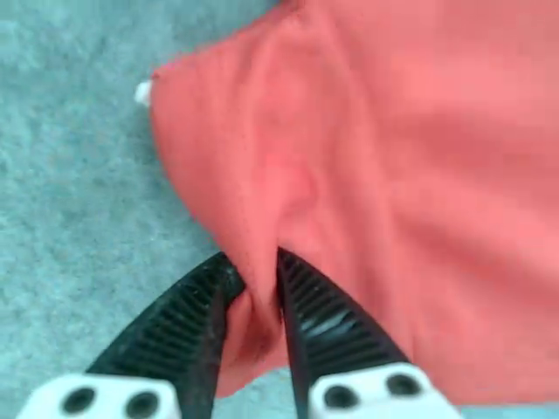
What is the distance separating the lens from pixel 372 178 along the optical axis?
129mm

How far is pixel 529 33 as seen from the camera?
0.12 meters

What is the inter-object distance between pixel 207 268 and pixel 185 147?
0.04 m

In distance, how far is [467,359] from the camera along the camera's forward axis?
0.16 meters

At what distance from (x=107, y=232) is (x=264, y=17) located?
3.35 inches

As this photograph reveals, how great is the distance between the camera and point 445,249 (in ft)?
0.46

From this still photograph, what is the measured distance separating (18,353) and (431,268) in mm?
160

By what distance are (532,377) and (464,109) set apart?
4.53 inches

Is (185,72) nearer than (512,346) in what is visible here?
Yes

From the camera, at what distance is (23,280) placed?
0.14m

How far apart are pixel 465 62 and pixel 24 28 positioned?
125 mm

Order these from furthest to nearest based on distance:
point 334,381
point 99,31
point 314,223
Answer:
point 314,223
point 99,31
point 334,381

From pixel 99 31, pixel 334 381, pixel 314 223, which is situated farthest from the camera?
pixel 314 223

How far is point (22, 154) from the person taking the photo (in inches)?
4.80

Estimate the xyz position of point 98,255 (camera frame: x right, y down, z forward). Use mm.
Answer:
(-61, 18, 138)

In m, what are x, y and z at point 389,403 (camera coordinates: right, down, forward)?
(0.021, 0.036, 0.072)

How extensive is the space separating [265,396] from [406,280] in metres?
0.08

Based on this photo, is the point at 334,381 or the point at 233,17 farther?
the point at 233,17

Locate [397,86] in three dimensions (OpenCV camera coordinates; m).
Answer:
(0.037, -0.035, 0.118)

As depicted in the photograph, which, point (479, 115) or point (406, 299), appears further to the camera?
point (406, 299)

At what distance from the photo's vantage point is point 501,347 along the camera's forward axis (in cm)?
15.5

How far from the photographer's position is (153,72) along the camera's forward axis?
0.12 m

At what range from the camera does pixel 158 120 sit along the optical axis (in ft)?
0.38
